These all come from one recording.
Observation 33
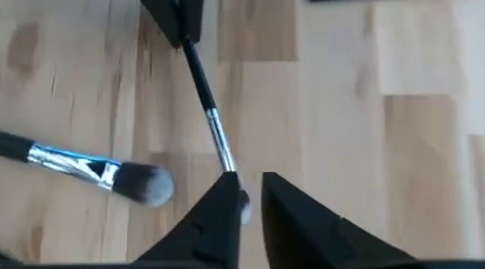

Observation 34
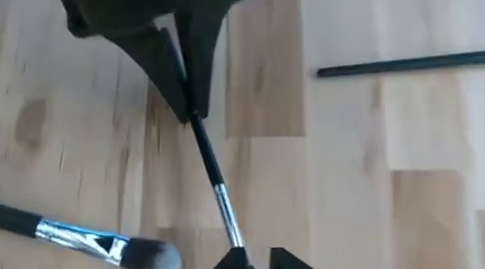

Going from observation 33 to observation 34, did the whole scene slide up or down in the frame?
down
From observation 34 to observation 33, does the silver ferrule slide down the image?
no
